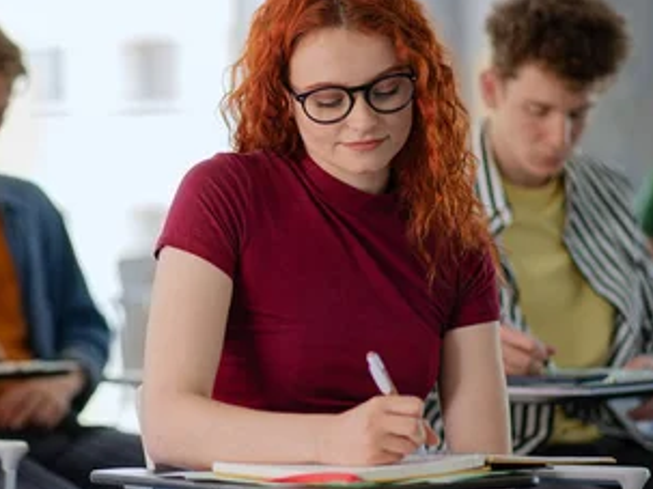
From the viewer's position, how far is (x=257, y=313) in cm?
247

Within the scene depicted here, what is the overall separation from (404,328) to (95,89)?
15.2ft

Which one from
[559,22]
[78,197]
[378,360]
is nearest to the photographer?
[378,360]

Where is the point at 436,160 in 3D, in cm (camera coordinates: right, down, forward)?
(14, -11, 254)

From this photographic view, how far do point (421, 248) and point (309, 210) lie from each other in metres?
0.16

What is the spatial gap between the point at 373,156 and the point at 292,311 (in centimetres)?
22

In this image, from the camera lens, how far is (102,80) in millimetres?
7017

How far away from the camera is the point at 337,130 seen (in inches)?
97.7

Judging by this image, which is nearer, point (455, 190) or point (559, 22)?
point (455, 190)

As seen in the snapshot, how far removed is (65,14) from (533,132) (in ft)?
12.2

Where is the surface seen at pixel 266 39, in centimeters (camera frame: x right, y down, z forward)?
(-8, -26, 251)

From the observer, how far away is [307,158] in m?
2.58

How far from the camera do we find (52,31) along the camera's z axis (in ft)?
22.7

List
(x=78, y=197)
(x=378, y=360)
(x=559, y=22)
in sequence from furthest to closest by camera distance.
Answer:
(x=78, y=197) > (x=559, y=22) > (x=378, y=360)

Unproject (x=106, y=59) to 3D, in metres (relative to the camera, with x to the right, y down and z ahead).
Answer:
(-0.80, -0.67, 7.04)

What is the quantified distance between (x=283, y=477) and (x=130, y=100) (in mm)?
5091

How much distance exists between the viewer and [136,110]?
7097mm

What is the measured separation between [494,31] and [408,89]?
1055 millimetres

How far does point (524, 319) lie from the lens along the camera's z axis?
3503mm

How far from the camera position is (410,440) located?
7.10 feet

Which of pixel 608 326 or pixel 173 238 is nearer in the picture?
pixel 173 238

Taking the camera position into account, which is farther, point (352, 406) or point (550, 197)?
point (550, 197)

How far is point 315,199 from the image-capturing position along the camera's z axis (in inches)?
99.7
